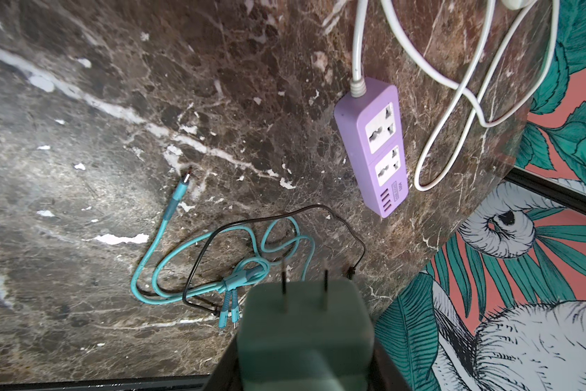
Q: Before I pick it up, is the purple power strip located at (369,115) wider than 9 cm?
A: no
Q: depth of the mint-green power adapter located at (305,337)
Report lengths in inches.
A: The mint-green power adapter located at (305,337) sits about 3 in away.
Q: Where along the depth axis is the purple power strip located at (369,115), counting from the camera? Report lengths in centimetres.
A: 20 cm, roughly.
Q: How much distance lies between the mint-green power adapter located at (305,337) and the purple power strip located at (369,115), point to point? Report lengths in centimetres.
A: I'd say 18 cm.
